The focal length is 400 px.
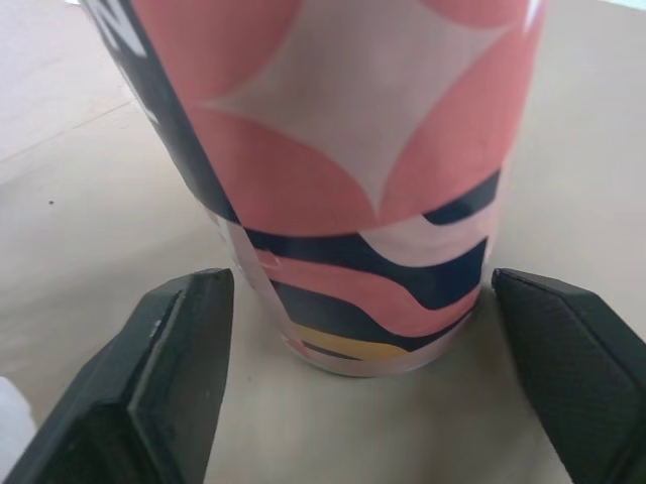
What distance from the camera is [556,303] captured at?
7.2 cm

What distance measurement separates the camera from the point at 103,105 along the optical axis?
21.5cm

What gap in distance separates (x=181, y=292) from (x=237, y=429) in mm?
39

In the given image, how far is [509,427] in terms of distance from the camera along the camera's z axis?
0.083 m

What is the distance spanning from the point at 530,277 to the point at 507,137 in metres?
0.038

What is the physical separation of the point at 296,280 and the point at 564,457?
0.191 ft

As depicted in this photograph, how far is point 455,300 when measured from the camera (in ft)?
0.255

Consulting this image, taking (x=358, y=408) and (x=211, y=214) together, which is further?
(x=358, y=408)

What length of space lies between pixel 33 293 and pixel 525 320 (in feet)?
0.469

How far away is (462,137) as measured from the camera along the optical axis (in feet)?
0.171

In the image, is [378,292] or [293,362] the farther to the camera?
[293,362]

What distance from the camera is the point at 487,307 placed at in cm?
10.1

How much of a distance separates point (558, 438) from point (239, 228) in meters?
0.069

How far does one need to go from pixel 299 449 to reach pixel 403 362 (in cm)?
2.9

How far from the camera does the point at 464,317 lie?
3.56 inches

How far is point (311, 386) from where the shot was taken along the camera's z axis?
94 millimetres

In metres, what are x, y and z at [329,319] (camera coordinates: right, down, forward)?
(0.001, 0.014, 0.073)

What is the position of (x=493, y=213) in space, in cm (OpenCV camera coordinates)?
(2.9, -0.5, 6.9)

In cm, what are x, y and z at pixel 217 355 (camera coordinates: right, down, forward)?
(-2.2, 2.3, 7.9)

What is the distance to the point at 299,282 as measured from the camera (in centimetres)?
6.7
